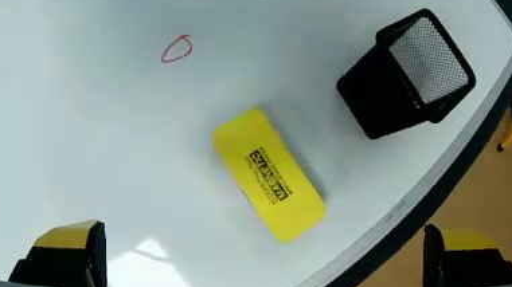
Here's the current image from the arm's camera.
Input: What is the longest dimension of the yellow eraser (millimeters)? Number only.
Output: 108
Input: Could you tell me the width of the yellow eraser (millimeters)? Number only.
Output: 48
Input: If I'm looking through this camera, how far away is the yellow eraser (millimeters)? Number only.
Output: 223
